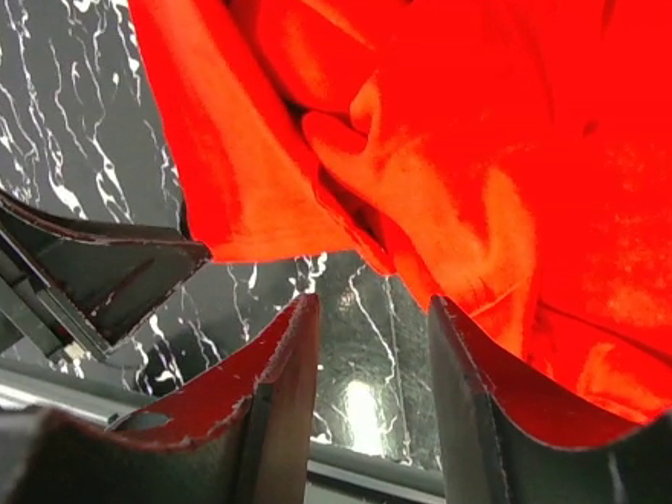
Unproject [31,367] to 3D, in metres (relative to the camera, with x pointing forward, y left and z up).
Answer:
(0.614, 0.300, -0.113)

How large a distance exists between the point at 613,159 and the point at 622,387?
0.357ft

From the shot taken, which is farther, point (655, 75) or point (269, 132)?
point (269, 132)

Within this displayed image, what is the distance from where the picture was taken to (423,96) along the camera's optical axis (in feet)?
0.802

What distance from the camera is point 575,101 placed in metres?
0.238

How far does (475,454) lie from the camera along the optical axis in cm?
8.0

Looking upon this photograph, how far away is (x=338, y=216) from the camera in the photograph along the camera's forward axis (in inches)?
12.00

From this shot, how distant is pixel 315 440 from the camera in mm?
427

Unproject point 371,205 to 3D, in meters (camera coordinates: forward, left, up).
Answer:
(0.290, -0.018, 0.023)

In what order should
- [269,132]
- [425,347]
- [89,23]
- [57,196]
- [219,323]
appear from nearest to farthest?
1. [269,132]
2. [425,347]
3. [89,23]
4. [219,323]
5. [57,196]

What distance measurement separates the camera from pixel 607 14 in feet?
0.735

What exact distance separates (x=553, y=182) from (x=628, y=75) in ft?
0.169

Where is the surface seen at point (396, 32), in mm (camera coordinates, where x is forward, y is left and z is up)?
(247, -25, 92)

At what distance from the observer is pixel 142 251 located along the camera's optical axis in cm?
33.8

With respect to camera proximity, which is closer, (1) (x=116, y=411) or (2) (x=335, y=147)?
(2) (x=335, y=147)

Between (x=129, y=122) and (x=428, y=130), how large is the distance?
0.760 feet

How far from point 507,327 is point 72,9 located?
330mm

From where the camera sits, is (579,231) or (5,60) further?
(5,60)

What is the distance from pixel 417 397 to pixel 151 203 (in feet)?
0.720

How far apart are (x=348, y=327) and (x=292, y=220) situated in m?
0.075

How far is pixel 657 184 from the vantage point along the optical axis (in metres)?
0.239

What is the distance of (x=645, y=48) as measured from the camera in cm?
22.1

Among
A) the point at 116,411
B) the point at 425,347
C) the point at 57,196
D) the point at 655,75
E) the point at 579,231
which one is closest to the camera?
the point at 655,75
